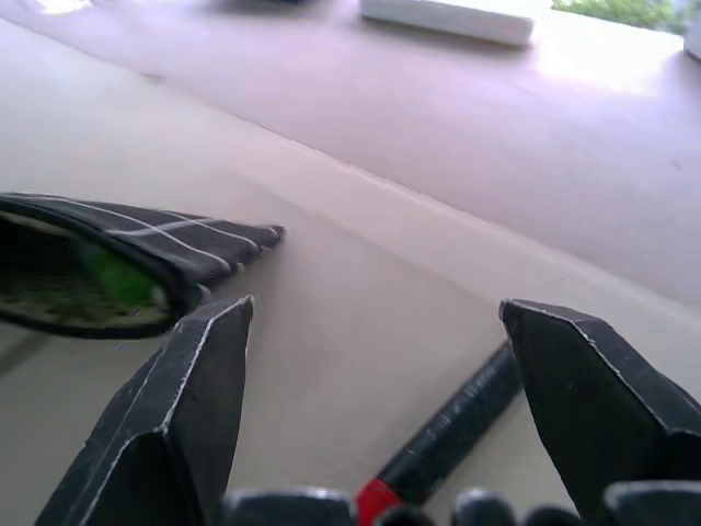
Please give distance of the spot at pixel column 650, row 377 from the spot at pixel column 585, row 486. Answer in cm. About 2.2cm, straight-line.
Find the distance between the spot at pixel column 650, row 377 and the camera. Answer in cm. Maybe 6.3cm.
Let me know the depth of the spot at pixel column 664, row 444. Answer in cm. Close to 5.7cm.
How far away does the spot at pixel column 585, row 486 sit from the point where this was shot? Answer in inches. Close to 2.8in.
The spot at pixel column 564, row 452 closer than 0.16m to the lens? yes
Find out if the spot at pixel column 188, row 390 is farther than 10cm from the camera no
